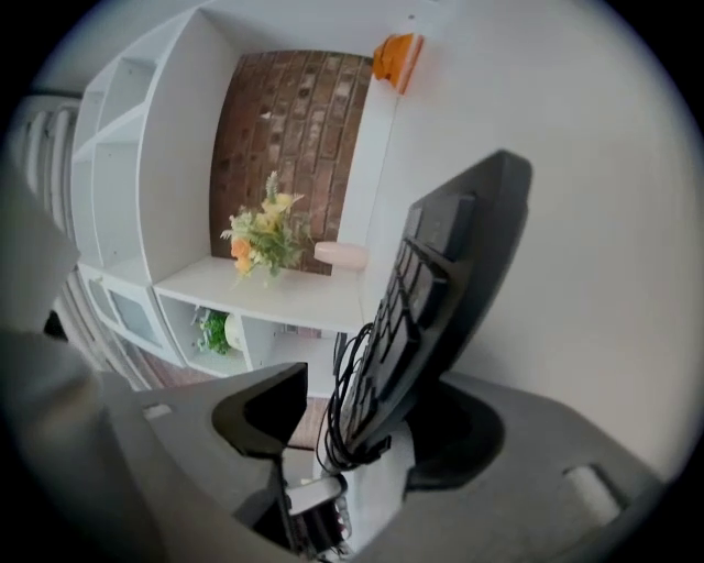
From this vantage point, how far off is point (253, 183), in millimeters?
450 mm

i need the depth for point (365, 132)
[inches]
13.7 in

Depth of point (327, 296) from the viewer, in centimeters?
38.9 cm

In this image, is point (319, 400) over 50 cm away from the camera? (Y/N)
Y

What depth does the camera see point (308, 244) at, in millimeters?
555 mm

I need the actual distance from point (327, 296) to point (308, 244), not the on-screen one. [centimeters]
25.2 cm

